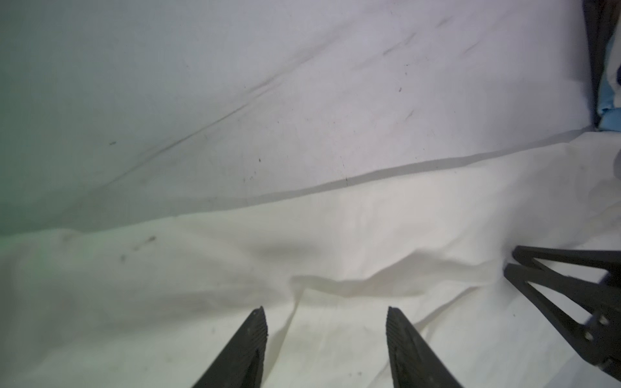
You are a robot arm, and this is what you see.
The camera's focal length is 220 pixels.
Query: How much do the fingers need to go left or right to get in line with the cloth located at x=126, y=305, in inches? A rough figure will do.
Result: left 4 inches
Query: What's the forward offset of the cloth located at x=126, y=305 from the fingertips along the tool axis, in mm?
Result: approx. 18 millimeters
